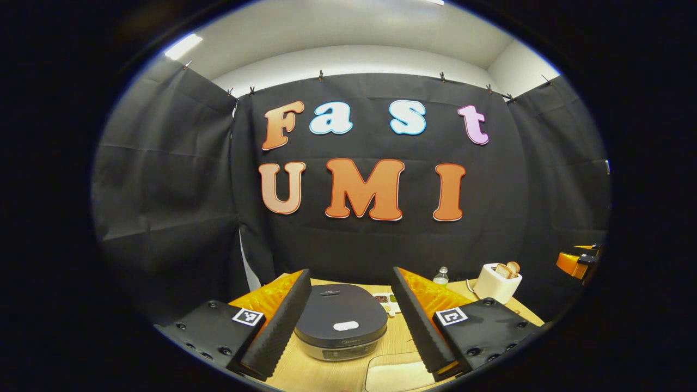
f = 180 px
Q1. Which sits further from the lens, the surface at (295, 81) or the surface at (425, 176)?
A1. In this photo, of the surface at (425, 176) and the surface at (295, 81), the more distant one is the surface at (295, 81).

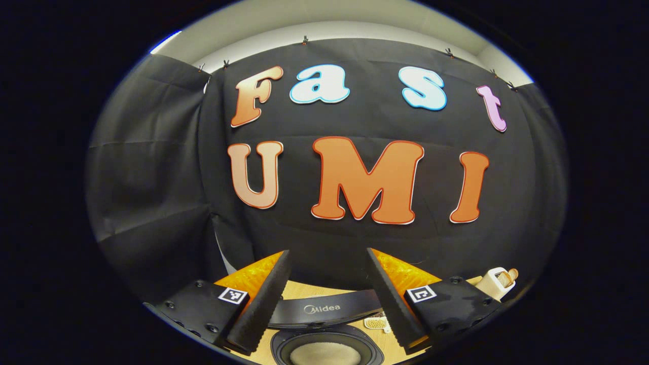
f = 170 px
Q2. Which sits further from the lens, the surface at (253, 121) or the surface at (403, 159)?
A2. In this photo, of the surface at (403, 159) and the surface at (253, 121), the more distant one is the surface at (253, 121).

